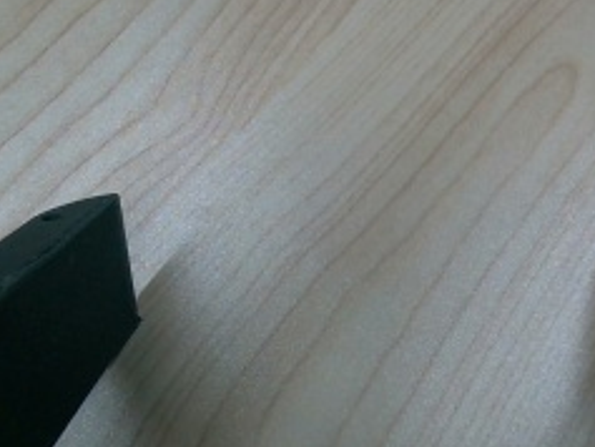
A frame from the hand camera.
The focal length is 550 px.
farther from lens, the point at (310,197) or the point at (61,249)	the point at (310,197)
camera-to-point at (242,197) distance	0.108 m
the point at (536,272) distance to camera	0.096 m
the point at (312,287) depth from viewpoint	0.099 m
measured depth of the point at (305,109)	0.114 m
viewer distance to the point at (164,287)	0.102 m
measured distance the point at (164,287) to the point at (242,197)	0.022 m
